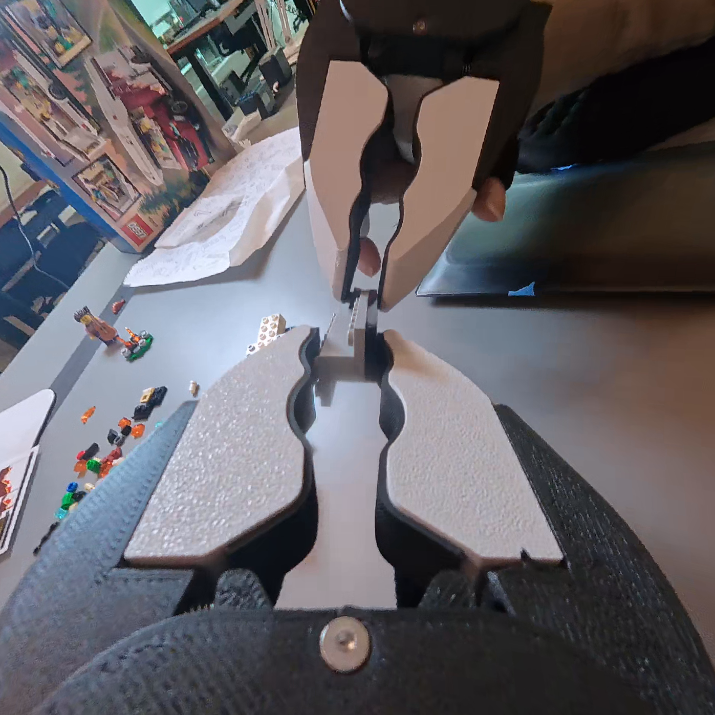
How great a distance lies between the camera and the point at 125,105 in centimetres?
51.2

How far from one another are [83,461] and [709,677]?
374mm

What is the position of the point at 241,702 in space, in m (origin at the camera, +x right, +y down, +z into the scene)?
(-0.013, 0.038, 0.044)

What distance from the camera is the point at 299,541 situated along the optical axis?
0.073 metres

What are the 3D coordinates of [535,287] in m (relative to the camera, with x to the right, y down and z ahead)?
(0.095, -0.037, 0.225)

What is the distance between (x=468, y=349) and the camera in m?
0.231

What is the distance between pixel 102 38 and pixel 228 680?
0.665 meters

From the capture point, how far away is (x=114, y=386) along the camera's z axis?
37.2 cm

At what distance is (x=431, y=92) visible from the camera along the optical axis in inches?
6.23

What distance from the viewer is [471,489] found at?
75 mm

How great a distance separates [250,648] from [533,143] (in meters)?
0.331

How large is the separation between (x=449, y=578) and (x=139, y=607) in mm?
44

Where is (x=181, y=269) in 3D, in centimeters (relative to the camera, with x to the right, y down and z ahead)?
(-19.2, -9.3, 44.3)

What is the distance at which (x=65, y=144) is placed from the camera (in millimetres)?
476

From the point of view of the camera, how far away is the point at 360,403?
239mm

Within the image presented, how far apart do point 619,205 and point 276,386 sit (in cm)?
22.5

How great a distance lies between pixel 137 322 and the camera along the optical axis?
17.08 inches
